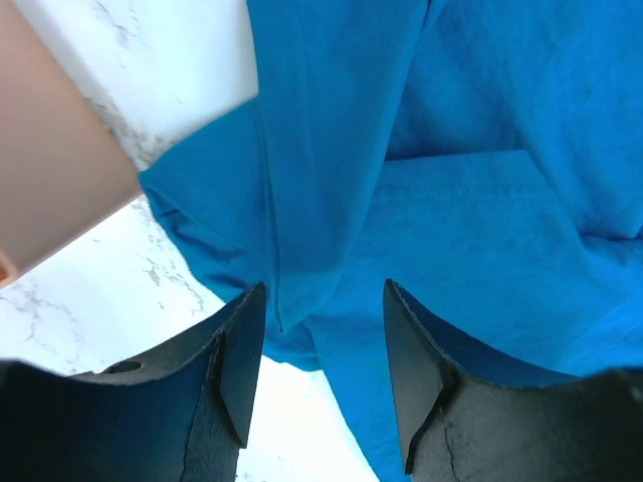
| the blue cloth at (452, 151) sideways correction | Right 2 inches |
